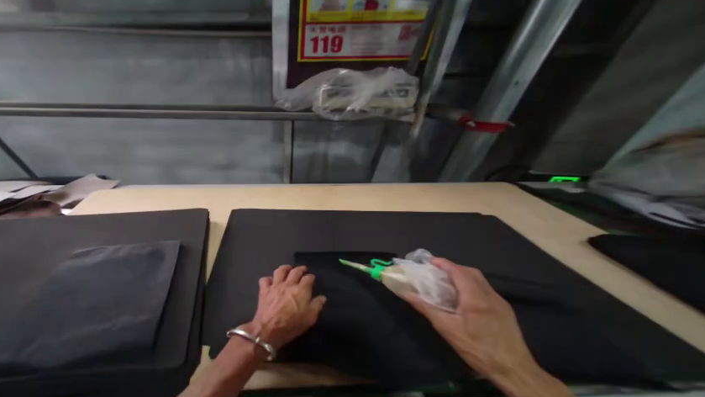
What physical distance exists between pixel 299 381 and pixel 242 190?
60.5 centimetres

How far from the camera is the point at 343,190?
808mm

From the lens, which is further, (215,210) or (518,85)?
(518,85)

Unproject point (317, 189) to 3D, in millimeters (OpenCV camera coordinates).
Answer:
(-106, -35, 799)

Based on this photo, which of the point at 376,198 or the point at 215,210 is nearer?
the point at 215,210

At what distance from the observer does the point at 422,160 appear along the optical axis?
190.3 centimetres

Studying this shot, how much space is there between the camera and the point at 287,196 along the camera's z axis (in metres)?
0.727

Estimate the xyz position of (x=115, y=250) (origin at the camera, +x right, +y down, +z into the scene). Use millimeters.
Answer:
(-383, 115, 350)

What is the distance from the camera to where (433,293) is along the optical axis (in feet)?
1.052

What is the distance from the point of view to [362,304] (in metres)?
0.408

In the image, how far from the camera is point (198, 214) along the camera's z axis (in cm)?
51.6

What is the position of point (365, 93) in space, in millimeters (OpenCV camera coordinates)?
(26, -378, 786)

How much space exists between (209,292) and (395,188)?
632 mm

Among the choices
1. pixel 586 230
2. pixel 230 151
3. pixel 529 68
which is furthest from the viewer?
pixel 230 151

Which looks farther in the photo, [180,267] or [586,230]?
[586,230]

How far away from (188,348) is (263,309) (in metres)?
0.100

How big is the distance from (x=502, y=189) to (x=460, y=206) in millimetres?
243

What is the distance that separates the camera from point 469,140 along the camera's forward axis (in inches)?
46.59

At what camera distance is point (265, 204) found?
2.153 ft

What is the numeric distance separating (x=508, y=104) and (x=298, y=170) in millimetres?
1028

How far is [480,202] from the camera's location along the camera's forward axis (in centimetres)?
83.1

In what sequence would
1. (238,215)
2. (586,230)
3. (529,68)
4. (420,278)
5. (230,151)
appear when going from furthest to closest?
(230,151) > (529,68) > (586,230) > (238,215) > (420,278)

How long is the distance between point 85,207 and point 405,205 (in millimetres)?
802
